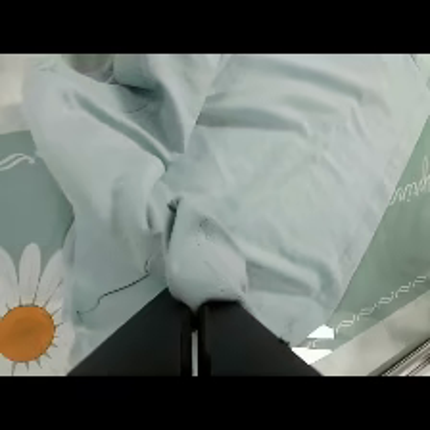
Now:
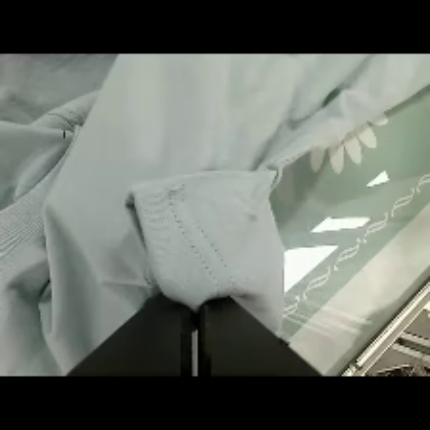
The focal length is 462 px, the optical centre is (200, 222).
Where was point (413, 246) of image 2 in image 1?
[371, 347]
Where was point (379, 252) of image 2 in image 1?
[347, 342]
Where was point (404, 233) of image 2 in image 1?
[366, 334]
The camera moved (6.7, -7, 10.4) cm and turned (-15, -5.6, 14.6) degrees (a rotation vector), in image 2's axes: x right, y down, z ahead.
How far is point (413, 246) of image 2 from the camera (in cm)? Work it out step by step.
Match in image 1: (371, 347)
Lens distortion: small
Without the rotation = (371, 347) rotated by (15, 5.6, -14.6) degrees = (431, 174)
Parallax in y = 174 - 246 = -72 px
Pixels from centre = 174 - 222 = -48 px
Depth = (focal length × move down - pixels from centre × move ahead) / parallax = (462 × (-7) - (-48) × 10.4) / (-72) = (-3234 - (-499.2)) / (-72) = -2734.8 / (-72) = 38.0 cm
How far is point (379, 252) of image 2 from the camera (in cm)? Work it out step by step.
Match in image 1: (347, 342)
Lens distortion: small
Without the rotation = (347, 342) rotated by (15, 5.6, -14.6) degrees = (405, 175)
Parallax in y = 175 - 252 = -77 px
Pixels from centre = 175 - 222 = -47 px
Depth = (focal length × move down - pixels from centre × move ahead) / parallax = (462 × (-7) - (-47) × 10.4) / (-77) = (-3234 - (-488.8)) / (-77) = -2745.2 / (-77) = 35.7 cm
